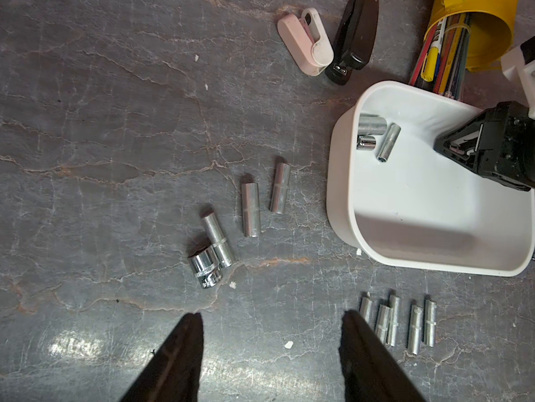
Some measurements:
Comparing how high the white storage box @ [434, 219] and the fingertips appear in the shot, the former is higher.
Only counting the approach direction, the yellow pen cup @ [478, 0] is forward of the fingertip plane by 12 inches.
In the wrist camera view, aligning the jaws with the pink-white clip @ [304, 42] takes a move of 1 inch right and 2 inches up.
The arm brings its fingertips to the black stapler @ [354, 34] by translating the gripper 4 inches right, 3 inches up and 10 inches forward.
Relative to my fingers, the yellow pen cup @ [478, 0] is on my right.
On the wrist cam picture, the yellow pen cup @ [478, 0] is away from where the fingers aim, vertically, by 4 inches up.
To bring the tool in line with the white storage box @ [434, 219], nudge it right.
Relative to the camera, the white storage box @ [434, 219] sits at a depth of 14 inches.
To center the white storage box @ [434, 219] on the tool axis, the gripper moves 8 inches right and 5 inches down.
